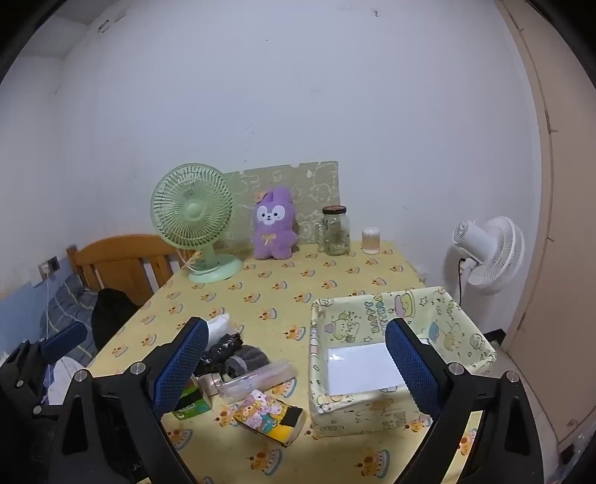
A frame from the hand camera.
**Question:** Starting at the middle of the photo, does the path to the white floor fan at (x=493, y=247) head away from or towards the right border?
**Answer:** towards

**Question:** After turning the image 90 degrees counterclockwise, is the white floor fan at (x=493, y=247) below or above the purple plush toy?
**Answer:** above

